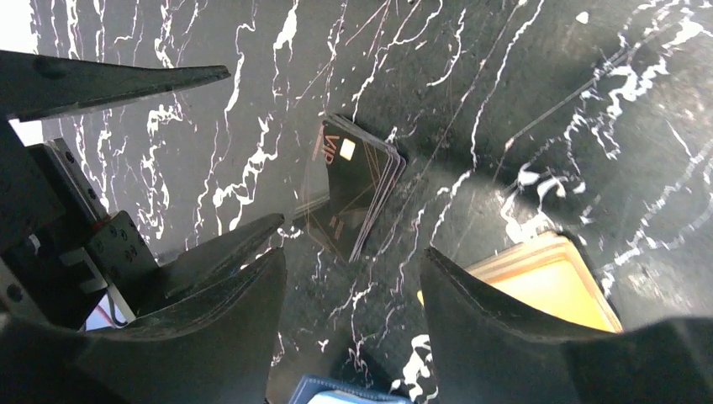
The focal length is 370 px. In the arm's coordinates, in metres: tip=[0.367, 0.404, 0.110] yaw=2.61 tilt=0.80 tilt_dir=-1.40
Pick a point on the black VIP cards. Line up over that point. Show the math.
Black VIP cards: pixel (352, 189)
Going straight down, the gripper lands at: (432, 201)
Offset right in the picture ≈ -0.048 m
Offset up in the picture ≈ 0.004 m
Picture right, in the arm's axes = (cos(yaw), sin(yaw)) = (cos(2.61), sin(2.61)) = (-0.862, 0.507)
Picture up, in the arm's axes = (-sin(yaw), cos(yaw)) = (-0.507, -0.862)
Move = offset right × picture right + offset up × picture up = -0.048 × (-0.862, 0.507) + 0.004 × (-0.507, -0.862) = (0.039, -0.028) m
New position = tip + move = (0.367, 0.404) + (0.039, -0.028) = (0.406, 0.376) m
Length of the move = √(0.039² + (-0.028)²) = 0.048 m
Already lined up (within 0.02 m)? 0.048 ≥ 0.02, so no
